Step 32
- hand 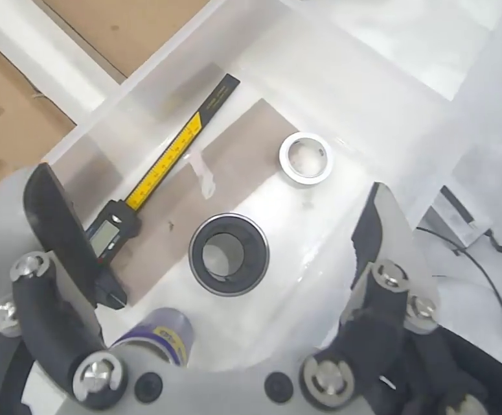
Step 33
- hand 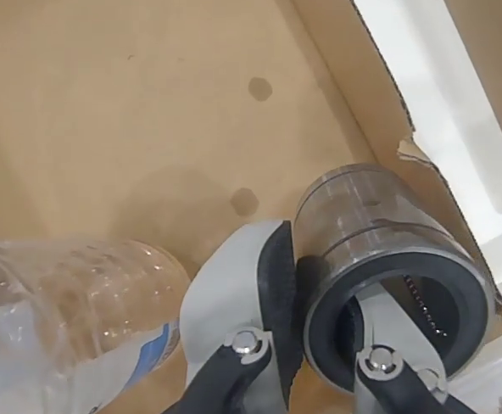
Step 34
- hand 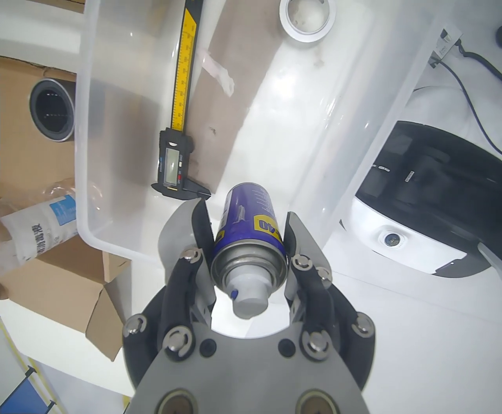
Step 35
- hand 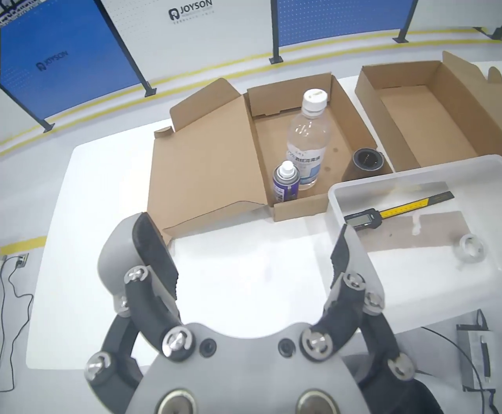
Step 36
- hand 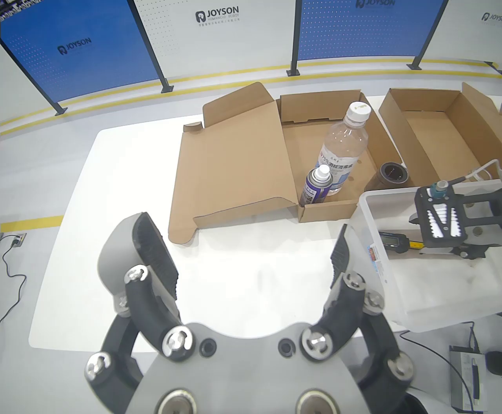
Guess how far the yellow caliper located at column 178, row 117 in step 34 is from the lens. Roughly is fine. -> The camera depth at the yellow caliper located at column 178, row 117 in step 34 is 19 centimetres.
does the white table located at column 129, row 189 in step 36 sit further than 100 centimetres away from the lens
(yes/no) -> No
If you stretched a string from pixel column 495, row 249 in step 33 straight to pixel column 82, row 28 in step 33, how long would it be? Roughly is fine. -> Pixel column 495, row 249 in step 33 and pixel column 82, row 28 in step 33 sit about 24 centimetres from each other.
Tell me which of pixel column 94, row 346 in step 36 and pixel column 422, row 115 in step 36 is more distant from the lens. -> Of pixel column 94, row 346 in step 36 and pixel column 422, row 115 in step 36, the one with the larger depth is pixel column 422, row 115 in step 36.
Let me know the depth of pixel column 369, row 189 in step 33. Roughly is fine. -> The distance between the camera and pixel column 369, row 189 in step 33 comes out to 13 centimetres.
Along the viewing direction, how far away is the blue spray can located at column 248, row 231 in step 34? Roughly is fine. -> The range from the camera to the blue spray can located at column 248, row 231 in step 34 is 11 centimetres.
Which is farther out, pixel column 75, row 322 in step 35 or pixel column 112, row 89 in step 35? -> For pixel column 75, row 322 in step 35 versus pixel column 112, row 89 in step 35, the deeper object is pixel column 112, row 89 in step 35.
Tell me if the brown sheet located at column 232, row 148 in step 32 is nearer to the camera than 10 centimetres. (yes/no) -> No
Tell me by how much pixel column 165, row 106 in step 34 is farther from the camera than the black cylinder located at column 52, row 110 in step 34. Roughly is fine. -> With the black cylinder located at column 52, row 110 in step 34 set to zero depth, pixel column 165, row 106 in step 34 sits at 5 centimetres.
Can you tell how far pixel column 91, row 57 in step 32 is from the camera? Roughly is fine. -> The distance between the lens and pixel column 91, row 57 in step 32 is 28 centimetres.
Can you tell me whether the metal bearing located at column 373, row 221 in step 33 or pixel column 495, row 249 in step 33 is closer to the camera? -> Between the metal bearing located at column 373, row 221 in step 33 and pixel column 495, row 249 in step 33, the one that comes first in depth is the metal bearing located at column 373, row 221 in step 33.
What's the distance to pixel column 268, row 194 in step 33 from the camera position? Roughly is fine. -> Pixel column 268, row 194 in step 33 appears at a camera distance of 21 centimetres.
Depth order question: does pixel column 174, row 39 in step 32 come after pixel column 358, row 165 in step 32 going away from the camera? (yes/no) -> No
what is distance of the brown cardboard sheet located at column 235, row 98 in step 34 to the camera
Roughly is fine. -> The brown cardboard sheet located at column 235, row 98 in step 34 sits 19 centimetres from the camera.
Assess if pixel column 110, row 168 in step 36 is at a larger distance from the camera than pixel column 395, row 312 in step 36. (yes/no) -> Yes
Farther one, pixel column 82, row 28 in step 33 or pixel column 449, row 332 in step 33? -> Of the pair pixel column 82, row 28 in step 33 and pixel column 449, row 332 in step 33, the one farther out is pixel column 82, row 28 in step 33.
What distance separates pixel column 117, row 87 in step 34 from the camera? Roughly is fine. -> Along the camera's viewing axis, pixel column 117, row 87 in step 34 is 13 centimetres out.
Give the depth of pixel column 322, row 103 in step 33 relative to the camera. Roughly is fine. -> Pixel column 322, row 103 in step 33 sits 21 centimetres from the camera.
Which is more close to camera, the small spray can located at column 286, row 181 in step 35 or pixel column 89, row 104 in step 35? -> Comparing the small spray can located at column 286, row 181 in step 35 and pixel column 89, row 104 in step 35, the smaller distance from the camera belongs to the small spray can located at column 286, row 181 in step 35.
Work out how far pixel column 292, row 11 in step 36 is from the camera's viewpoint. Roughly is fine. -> Pixel column 292, row 11 in step 36 appears at a camera distance of 165 centimetres.
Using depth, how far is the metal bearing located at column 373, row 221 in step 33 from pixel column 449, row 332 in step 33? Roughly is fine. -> The actual distance between the metal bearing located at column 373, row 221 in step 33 and pixel column 449, row 332 in step 33 is close to 4 centimetres.
